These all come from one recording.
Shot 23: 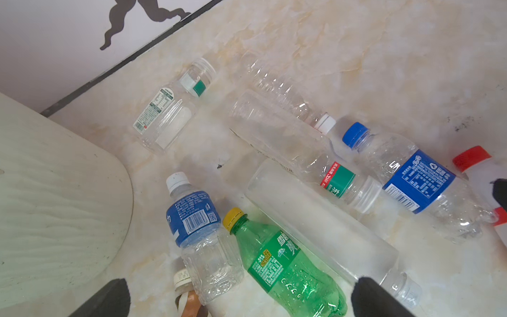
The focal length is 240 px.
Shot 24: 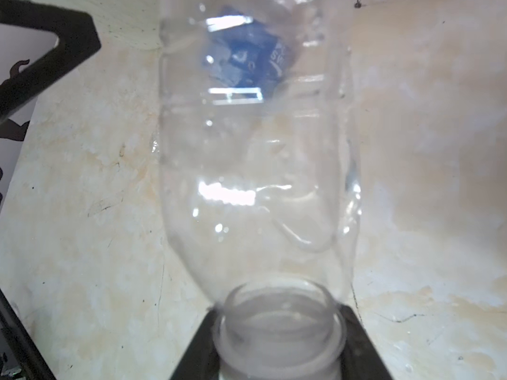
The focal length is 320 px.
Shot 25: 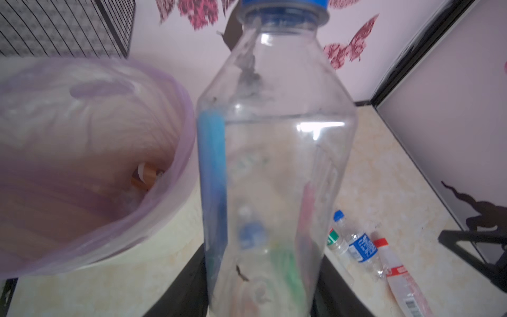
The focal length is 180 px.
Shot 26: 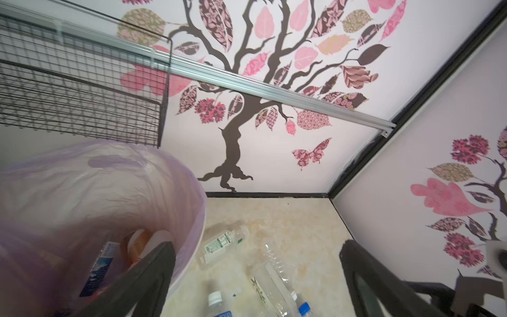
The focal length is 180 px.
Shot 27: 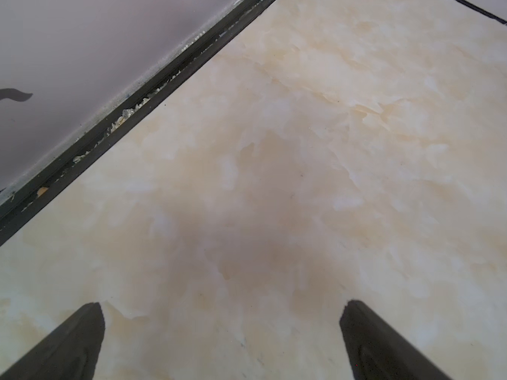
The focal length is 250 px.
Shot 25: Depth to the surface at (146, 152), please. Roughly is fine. 42cm
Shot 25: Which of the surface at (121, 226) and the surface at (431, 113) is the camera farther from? the surface at (431, 113)
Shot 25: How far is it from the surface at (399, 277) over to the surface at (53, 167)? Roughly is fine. 72cm
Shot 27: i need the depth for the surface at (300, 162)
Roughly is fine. 19cm
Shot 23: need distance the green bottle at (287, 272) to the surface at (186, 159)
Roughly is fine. 23cm
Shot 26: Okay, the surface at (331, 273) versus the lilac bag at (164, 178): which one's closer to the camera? the lilac bag at (164, 178)
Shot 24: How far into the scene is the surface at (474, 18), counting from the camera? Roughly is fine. 17cm
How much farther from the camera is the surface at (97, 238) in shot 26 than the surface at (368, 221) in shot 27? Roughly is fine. 20cm
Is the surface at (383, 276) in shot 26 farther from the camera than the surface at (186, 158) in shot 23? no
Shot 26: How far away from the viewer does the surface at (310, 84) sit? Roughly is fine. 53cm
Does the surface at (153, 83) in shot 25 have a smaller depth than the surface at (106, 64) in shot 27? no
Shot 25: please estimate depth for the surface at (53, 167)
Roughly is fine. 29cm
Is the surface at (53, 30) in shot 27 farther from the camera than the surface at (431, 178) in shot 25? no
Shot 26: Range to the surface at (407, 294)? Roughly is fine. 6cm
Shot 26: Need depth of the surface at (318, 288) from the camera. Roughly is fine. 57cm
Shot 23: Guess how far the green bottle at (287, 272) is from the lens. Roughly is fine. 26cm
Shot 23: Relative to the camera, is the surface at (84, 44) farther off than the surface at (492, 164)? yes
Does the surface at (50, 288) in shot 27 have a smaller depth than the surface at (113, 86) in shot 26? yes
